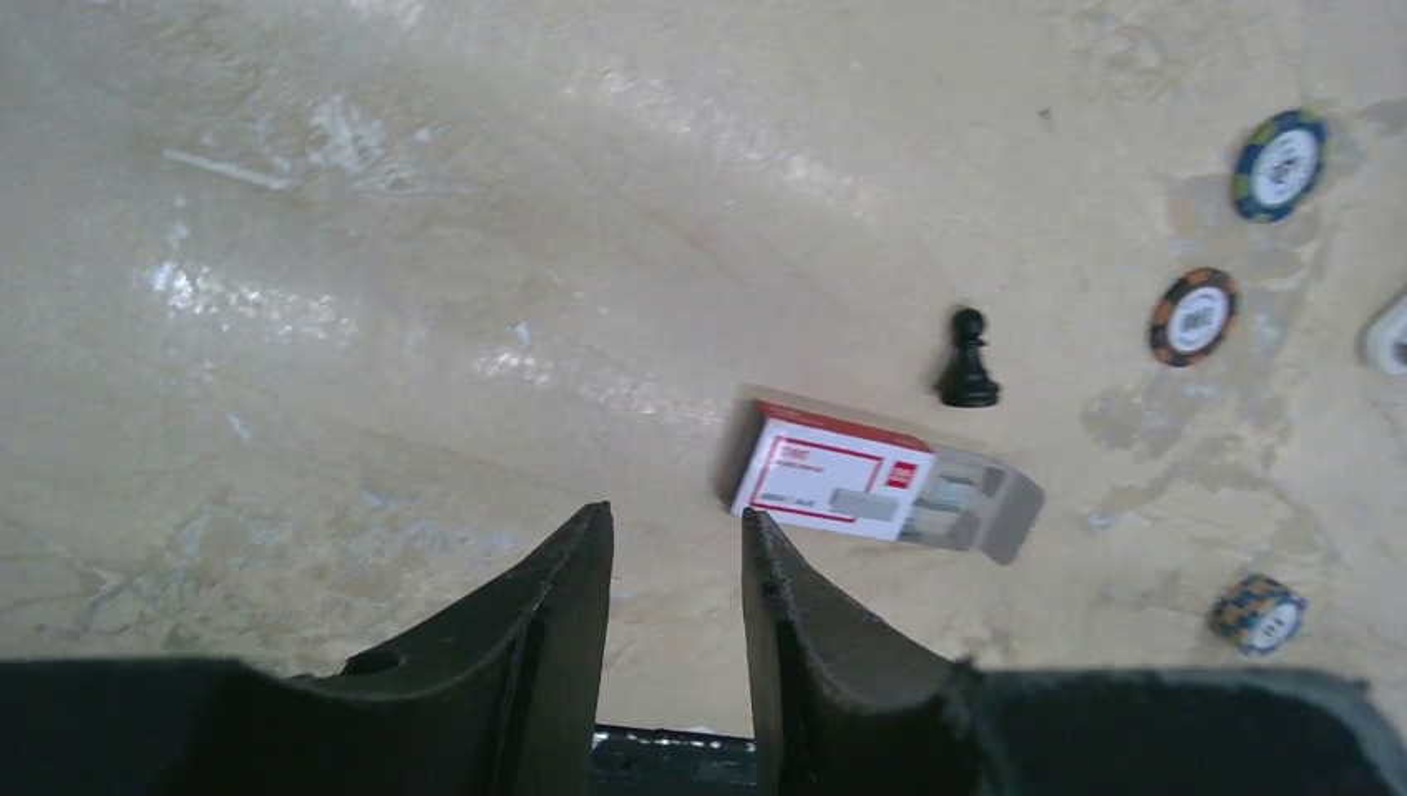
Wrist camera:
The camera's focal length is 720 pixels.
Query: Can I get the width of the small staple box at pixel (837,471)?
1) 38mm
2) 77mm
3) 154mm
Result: 1
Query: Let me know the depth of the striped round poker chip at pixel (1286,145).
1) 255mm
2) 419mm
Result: 1
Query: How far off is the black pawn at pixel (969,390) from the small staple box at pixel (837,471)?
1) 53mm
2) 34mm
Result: 1
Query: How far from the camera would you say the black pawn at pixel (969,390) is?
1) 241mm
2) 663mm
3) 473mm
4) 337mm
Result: 1
